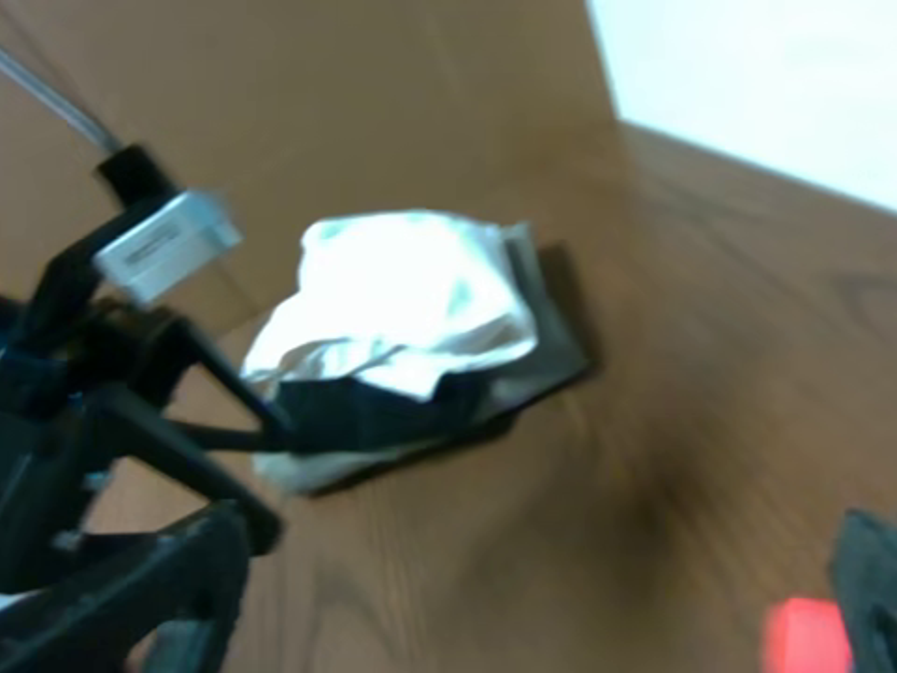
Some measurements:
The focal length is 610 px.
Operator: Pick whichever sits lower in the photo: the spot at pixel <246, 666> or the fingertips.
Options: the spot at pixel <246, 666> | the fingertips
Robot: the spot at pixel <246, 666>
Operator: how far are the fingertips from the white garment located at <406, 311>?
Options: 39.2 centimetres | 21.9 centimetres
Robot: 39.2 centimetres
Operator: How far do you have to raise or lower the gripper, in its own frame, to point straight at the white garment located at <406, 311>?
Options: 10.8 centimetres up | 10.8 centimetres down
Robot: 10.8 centimetres down
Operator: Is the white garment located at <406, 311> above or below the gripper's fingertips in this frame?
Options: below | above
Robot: above
